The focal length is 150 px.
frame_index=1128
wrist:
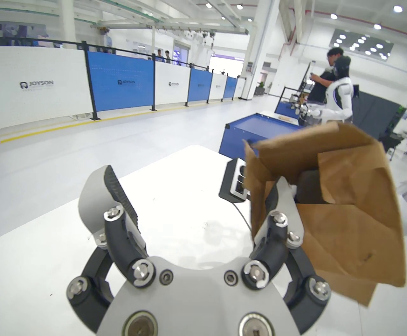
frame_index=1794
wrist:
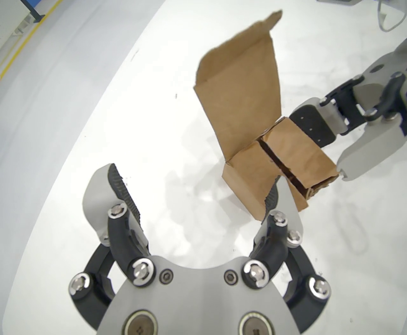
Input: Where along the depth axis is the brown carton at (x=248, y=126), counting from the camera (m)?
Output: 0.14m
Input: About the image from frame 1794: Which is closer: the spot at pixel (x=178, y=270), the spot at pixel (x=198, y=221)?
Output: the spot at pixel (x=178, y=270)
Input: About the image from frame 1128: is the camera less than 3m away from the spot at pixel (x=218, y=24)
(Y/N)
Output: N
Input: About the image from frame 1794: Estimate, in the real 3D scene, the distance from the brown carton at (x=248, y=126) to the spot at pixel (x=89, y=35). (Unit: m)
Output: 2.05m
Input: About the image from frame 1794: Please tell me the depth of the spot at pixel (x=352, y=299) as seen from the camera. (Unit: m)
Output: 0.17m
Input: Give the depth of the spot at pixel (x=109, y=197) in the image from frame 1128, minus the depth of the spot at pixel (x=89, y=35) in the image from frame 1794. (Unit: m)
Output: -1.25m
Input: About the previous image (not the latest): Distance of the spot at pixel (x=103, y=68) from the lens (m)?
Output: 2.40m
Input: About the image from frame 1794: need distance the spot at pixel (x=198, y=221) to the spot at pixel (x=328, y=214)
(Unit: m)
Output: 0.18m
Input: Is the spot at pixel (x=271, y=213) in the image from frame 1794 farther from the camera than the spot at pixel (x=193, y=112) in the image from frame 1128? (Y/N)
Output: N
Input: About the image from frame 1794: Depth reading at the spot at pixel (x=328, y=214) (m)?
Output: 0.20m
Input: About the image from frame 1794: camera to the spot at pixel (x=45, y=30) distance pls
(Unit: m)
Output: 1.47m
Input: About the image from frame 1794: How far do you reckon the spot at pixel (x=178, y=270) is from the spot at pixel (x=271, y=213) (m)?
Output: 0.06m
